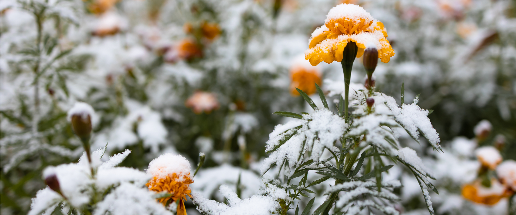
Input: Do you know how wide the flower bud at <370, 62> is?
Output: 0.008 meters.
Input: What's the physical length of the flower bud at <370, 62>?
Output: 0.022 meters.
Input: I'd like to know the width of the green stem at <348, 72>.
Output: 0.005 meters.
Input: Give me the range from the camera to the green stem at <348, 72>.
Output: 0.199 meters.
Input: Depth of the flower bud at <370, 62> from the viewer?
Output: 0.183 meters.
